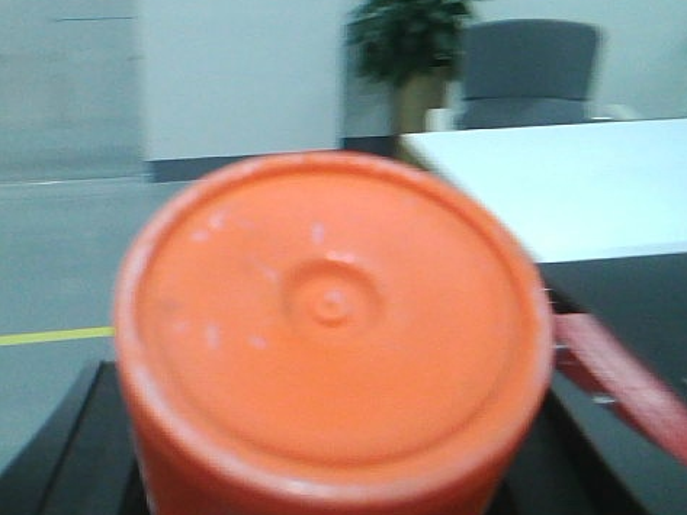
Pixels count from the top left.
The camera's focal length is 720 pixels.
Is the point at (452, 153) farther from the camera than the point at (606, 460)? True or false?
true
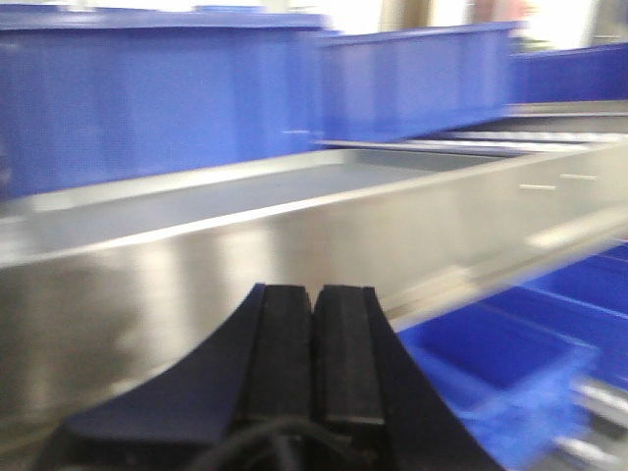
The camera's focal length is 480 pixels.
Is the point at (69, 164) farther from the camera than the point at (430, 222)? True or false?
true
